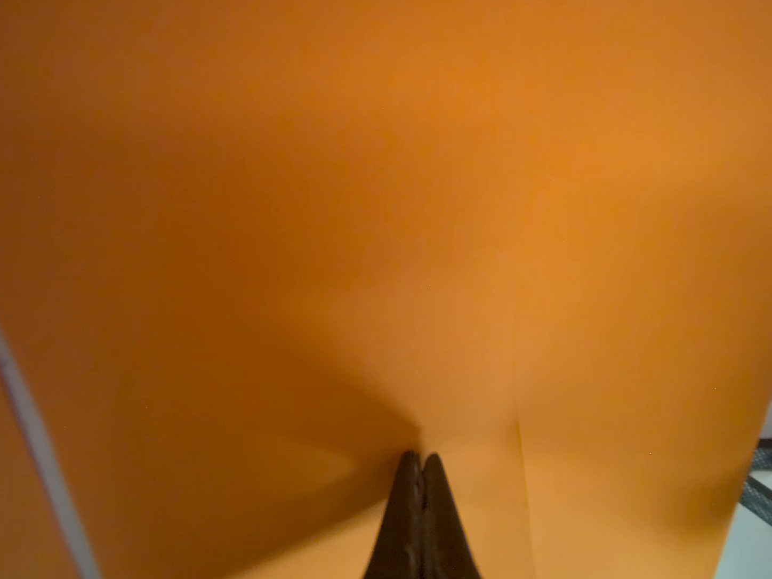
the orange sheet located at [355, 208] depth estimate: 3.0 in
gripper line-up move for the orange sheet located at [355, 208]: 0.5 in left and 2.6 in up
